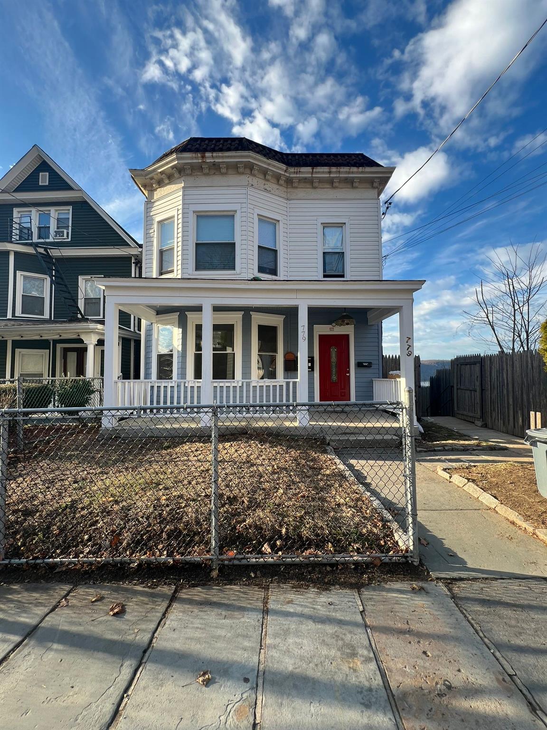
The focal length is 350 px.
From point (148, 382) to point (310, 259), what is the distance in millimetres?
5815

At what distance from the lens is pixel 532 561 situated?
294cm

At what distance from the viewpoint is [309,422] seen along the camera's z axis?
8.14 meters

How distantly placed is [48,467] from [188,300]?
4.40 meters

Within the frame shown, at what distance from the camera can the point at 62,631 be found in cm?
219

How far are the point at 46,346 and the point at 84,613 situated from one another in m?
14.3

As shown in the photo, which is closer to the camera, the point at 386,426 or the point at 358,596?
the point at 358,596

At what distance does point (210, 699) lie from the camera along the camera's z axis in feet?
5.59

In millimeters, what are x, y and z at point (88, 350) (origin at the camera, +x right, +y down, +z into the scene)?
(-6653, -520, 12508)

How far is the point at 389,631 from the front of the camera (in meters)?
2.13

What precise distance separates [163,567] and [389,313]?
822 cm

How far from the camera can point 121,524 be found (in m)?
3.22

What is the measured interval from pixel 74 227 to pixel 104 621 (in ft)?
52.8

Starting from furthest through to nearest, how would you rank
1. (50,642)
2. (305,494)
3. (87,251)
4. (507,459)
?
(87,251) → (507,459) → (305,494) → (50,642)

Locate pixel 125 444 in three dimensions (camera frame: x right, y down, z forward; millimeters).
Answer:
(-2975, 1585, 6988)

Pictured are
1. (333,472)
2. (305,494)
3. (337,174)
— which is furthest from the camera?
(337,174)

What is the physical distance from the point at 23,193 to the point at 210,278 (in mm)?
11859

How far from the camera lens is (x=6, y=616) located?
2342 millimetres

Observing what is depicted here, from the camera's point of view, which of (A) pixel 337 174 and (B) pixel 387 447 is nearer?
(B) pixel 387 447

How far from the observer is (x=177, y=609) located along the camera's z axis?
237 centimetres

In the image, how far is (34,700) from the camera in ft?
5.66

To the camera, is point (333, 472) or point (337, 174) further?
point (337, 174)

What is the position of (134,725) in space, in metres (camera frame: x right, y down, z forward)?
(-0.63, 1.64, 1.58)
